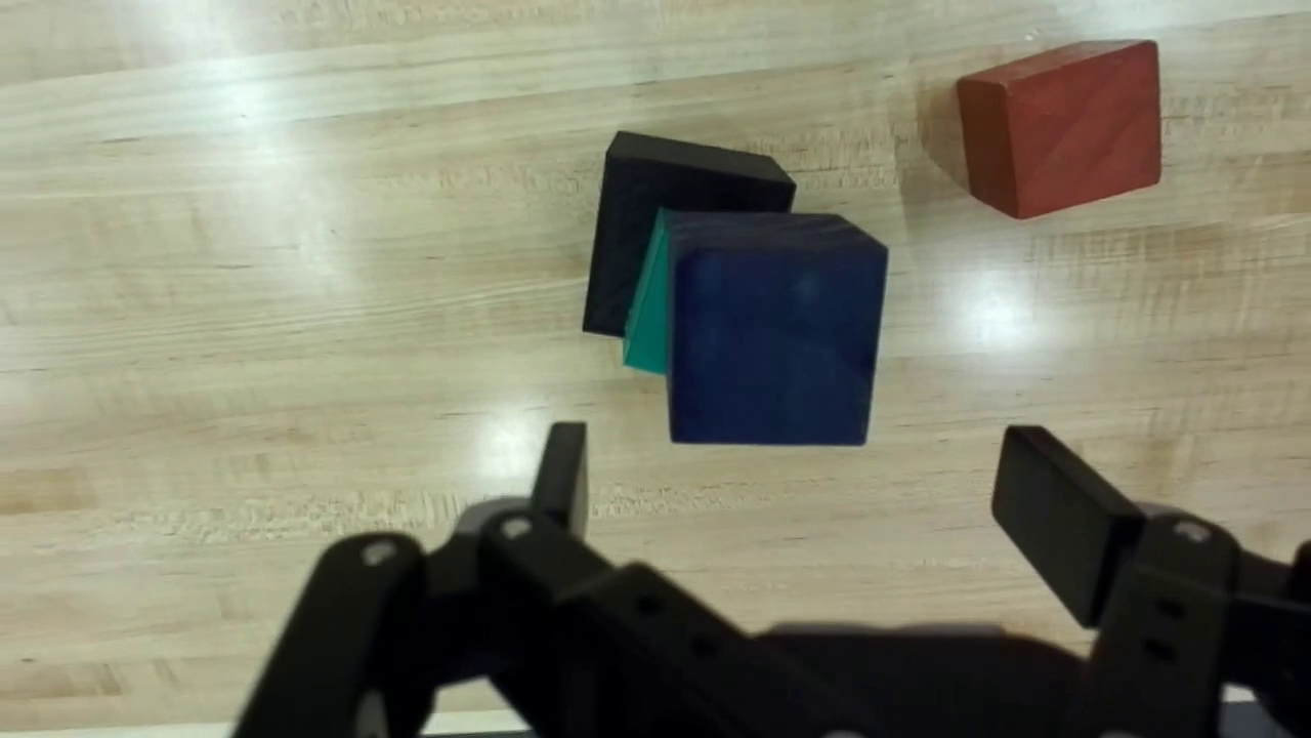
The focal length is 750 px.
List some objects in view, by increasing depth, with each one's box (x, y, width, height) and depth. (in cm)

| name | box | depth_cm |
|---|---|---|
| dark blue cube | [667, 212, 221, 233] | 17.8 |
| teal block | [624, 209, 45, 166] | 23.0 |
| black block | [583, 131, 213, 206] | 25.7 |
| red wooden block | [957, 41, 204, 177] | 26.0 |

